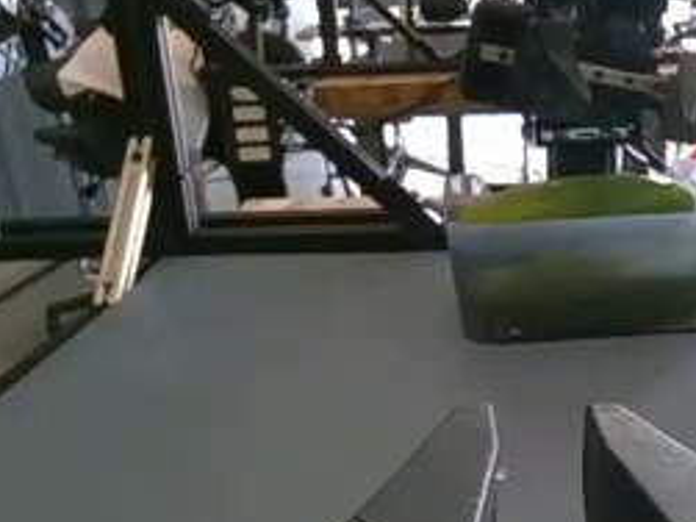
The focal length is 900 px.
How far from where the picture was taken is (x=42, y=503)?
1.535 feet

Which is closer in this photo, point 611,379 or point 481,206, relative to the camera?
point 611,379

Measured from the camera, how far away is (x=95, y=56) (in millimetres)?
846

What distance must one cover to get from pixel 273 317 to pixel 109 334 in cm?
12.0

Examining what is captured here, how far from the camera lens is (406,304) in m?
0.693

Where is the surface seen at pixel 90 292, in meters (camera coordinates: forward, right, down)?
(0.783, -0.210, 0.027)

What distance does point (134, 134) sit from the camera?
2.791ft

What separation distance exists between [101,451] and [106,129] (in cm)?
42.0

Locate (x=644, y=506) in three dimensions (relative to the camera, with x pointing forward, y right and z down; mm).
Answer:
(76, 26, 22)

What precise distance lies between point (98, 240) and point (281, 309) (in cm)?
23.3

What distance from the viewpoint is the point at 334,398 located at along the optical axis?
550 mm

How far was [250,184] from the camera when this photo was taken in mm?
894

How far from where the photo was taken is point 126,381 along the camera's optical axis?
61.3 centimetres

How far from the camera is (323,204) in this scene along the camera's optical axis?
0.873 m

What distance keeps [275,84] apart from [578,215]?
1.045 feet

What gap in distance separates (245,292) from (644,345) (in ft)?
1.096

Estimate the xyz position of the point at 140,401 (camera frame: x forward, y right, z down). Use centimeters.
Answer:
(58.1, -12.7, 8.8)

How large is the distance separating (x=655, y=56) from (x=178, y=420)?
0.366 metres

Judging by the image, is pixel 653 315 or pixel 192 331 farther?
pixel 192 331

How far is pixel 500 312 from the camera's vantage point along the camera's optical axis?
59.7 centimetres
